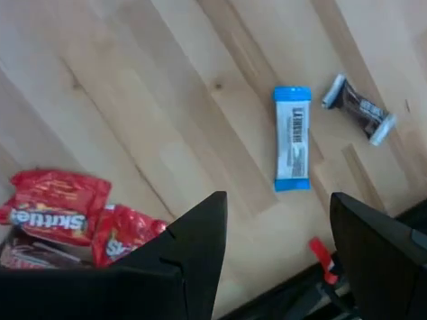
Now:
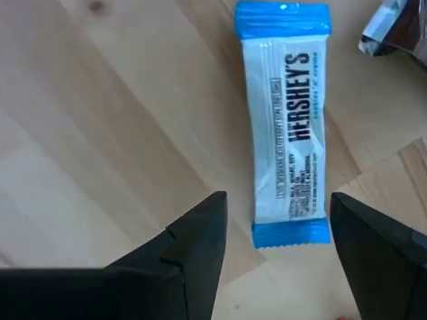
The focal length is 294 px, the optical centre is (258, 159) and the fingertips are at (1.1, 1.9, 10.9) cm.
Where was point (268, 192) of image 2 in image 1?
[283, 163]
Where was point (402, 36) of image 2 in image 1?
[337, 103]
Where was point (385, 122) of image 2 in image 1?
[334, 136]
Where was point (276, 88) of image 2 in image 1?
[288, 121]
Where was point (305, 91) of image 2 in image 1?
[300, 122]
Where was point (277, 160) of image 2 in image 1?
[287, 150]
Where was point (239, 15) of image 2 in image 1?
[275, 92]
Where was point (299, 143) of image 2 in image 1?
[297, 143]
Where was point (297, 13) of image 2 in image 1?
[298, 92]
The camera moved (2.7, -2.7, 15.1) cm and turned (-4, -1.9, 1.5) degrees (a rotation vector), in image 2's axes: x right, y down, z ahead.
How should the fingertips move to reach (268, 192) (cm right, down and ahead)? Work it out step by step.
Same point in image 1: (283, 163)
Lens distortion: small
With the camera's turn undone = (283, 163) rotated by (4, 1.9, -1.5) degrees = (293, 142)
Disparity in y = 142 - 192 = -50 px
Pixels from centre = 142 - 159 = -17 px
Depth = (focal length * move down - pixels from centre * move ahead) / disparity = (294 * (-2.7) - (-17) * 15.1) / (-50) = (-793.8 - (-256.7)) / (-50) = -537.1 / (-50) = 10.7 cm
Right of the camera = (x - centre x) * depth / focal length = (268 - 258) * 10.7 / 294 = 0.4 cm
Down from the camera = (y - centre y) * depth / focal length = (192 - 159) * 10.7 / 294 = 1.2 cm
Offset = (right, down, depth) - fingertips = (0.4, 1.2, 10.7) - (1.1, 1.9, 10.9) = (-0.7, -0.7, -0.2) cm
If I closed now, would that point be between the fingertips? yes
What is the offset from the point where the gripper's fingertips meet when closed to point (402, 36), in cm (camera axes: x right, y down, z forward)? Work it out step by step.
Same point in image 1: (337, 103)
Lens distortion: small
With the camera's turn undone = (337, 103) rotated by (4, 1.9, -1.5) degrees = (347, 79)
Disparity in x = 347 - 402 = -55 px
Pixels from centre = 347 - 258 = 89 px
Depth = (focal length * move right - pixels from centre * move ahead) / disparity = (294 * 2.7 - 89 * 15.1) / (-55) = (793.8 - 1343.9) / (-55) = -550.1 / (-55) = 10.0 cm
Right of the camera = (x - centre x) * depth / focal length = (402 - 258) * 10.0 / 294 = 4.9 cm
Down from the camera = (y - centre y) * depth / focal length = (36 - 159) * 10.0 / 294 = -4.2 cm
Offset = (right, down, depth) - fingertips = (4.9, -4.2, 10.0) - (1.1, 1.9, 10.9) = (3.8, -6.1, -0.9) cm
If I closed now, would that point be between the fingertips? no
